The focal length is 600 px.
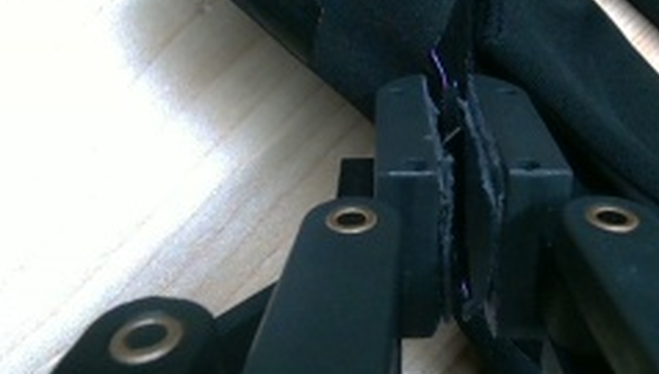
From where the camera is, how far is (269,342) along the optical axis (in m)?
0.06

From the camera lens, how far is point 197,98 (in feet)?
0.44

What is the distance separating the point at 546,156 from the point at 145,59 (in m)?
0.09

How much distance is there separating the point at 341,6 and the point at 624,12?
3.99 inches

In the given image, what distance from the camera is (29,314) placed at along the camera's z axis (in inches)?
4.54

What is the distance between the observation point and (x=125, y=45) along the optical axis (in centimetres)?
13.6

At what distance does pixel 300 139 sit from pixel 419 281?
5.8 cm

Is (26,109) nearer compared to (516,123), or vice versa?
(516,123)

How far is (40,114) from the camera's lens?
0.13 metres

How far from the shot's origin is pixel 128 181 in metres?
0.13

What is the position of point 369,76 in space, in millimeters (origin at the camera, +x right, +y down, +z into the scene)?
(8, -22, 117)

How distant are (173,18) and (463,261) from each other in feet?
0.29

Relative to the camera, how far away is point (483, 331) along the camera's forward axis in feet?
0.37

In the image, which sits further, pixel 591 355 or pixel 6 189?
pixel 6 189

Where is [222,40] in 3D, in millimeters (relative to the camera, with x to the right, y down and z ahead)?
(-24, -34, 140)

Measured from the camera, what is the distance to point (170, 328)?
0.212 ft

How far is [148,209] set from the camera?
0.409 feet

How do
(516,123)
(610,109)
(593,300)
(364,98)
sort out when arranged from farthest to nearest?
(610,109) → (364,98) → (516,123) → (593,300)

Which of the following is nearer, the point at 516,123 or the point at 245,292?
the point at 516,123

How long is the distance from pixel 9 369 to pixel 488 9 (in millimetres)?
115

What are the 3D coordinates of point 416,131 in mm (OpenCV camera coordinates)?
(14, -9, 91)

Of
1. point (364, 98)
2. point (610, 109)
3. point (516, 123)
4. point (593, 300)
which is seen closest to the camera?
point (593, 300)

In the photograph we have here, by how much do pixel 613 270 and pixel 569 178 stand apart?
0.02 metres
